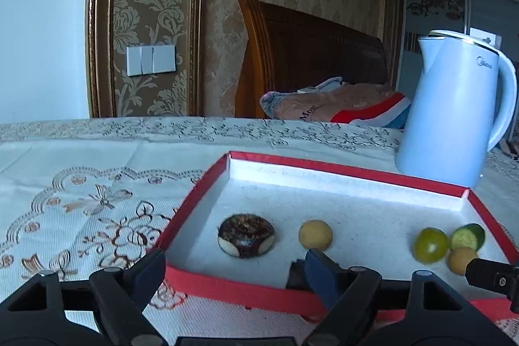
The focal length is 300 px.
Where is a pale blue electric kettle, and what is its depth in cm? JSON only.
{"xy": [451, 131], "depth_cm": 33.7}
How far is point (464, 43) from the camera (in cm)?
28.6
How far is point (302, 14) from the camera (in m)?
1.336
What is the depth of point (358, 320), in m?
0.067
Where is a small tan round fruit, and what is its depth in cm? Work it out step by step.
Pixel: (315, 234)
Opposite edges: (298, 232), (332, 236)
Apparent span = sqrt((332 - 298)**2 + (236 - 232)**2) = 34 px
Physical span ~ 2.9 cm
Distance from the camera = focal length * physical span / apparent span = 300 * 2.9 / 34 = 25.6 cm
